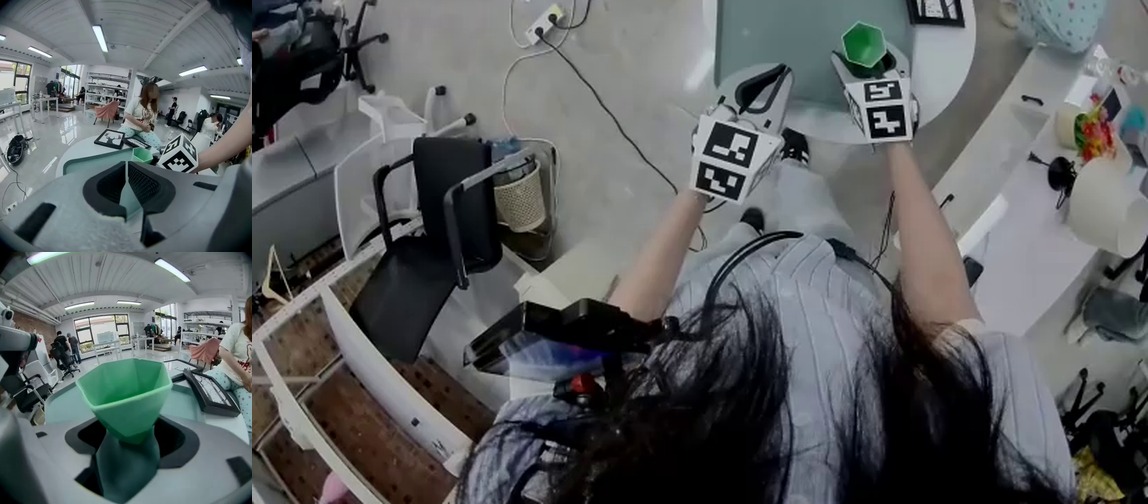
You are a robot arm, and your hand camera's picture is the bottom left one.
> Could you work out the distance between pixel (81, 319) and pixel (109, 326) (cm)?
It comes to 171.4 cm.
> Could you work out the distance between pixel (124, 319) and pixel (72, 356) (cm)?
It comes to 403.7 cm.
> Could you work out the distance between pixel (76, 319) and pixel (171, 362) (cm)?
It comes to 529.9 cm.
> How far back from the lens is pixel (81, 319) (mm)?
3262 mm, roughly.
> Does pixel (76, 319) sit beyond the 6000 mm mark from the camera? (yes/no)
no
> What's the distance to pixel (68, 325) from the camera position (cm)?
About 304.0 cm.
